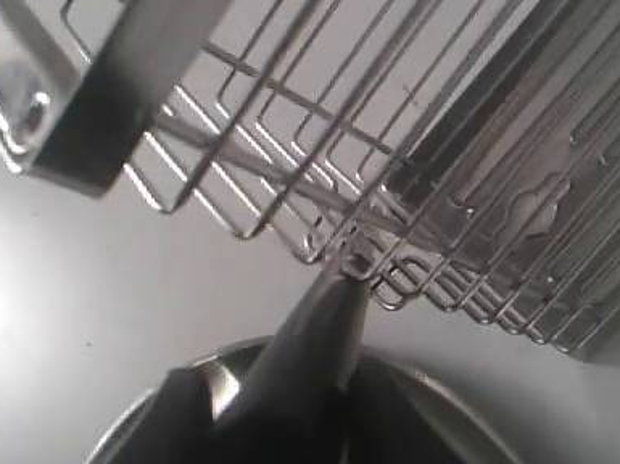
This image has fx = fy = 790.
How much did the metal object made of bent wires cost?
The photo doesn't show its price, so I can't tell.
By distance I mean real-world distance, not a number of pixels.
What distance separates the spot at (582, 195) from the spot at (451, 255)?
around 1.9 inches
Quick one: depth of the spot at (471, 108)?
around 12.5 inches
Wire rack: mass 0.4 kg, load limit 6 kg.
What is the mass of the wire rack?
0.4 kg
How far from the spot at (471, 108) is the spot at (182, 276)?
around 6.3 inches
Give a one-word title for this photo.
Rack
Estimate depth: the spot at (435, 229).
around 12.1 inches
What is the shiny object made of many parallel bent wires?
It looks like a metal wire rack or basket.
